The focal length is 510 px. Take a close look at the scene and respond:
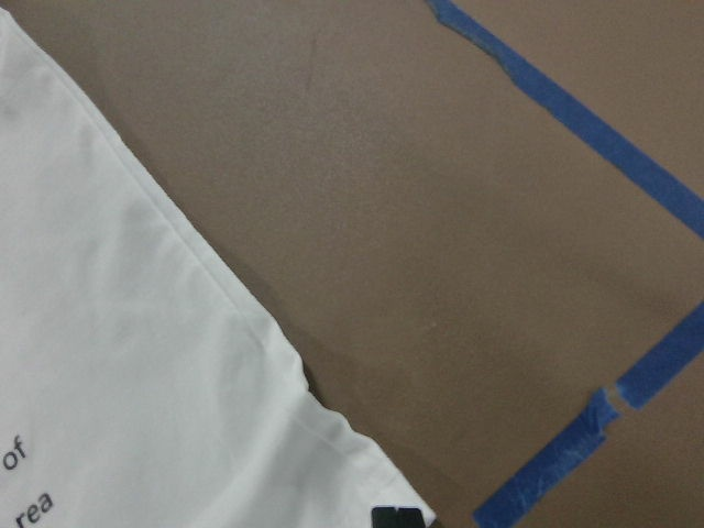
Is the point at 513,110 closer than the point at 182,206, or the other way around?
the point at 513,110

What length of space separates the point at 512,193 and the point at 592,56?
60 millimetres

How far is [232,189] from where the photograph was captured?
205mm

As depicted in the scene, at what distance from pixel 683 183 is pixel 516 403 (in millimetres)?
92

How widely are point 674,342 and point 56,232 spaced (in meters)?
0.237

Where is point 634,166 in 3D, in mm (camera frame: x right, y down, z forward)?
(96, -33, 173)

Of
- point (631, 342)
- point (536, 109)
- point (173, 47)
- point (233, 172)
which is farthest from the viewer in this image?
point (173, 47)

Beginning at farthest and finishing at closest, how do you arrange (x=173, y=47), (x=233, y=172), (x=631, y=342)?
(x=173, y=47)
(x=233, y=172)
(x=631, y=342)

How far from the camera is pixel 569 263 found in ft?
0.560

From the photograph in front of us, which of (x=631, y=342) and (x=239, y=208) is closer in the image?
(x=631, y=342)

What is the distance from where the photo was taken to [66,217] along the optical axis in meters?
0.217

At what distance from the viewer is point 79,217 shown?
21.5cm

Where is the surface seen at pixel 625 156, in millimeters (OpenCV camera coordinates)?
(94, -36, 175)

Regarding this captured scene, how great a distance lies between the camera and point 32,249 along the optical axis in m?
0.217

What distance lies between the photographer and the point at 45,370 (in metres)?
0.201

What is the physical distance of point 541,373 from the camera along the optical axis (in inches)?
6.47

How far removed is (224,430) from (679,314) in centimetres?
15.6

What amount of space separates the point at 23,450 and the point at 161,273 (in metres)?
0.085

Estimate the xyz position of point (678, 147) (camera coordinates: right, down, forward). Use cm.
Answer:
(11.0, -3.9, 17.2)

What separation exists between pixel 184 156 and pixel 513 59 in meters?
0.137

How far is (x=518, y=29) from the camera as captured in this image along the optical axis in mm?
195

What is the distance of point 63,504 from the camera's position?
186 millimetres
